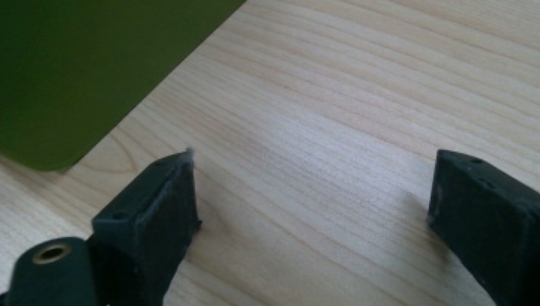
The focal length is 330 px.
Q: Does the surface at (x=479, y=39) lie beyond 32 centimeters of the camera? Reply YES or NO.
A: NO.
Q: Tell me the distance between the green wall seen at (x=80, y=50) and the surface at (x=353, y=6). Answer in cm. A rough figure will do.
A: The distance separating the green wall seen at (x=80, y=50) and the surface at (x=353, y=6) is roughly 12 centimeters.
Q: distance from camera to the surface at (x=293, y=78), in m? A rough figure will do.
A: The surface at (x=293, y=78) lies at roughly 0.13 meters from the camera.
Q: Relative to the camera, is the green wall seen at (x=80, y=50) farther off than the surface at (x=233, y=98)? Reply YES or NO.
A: NO.
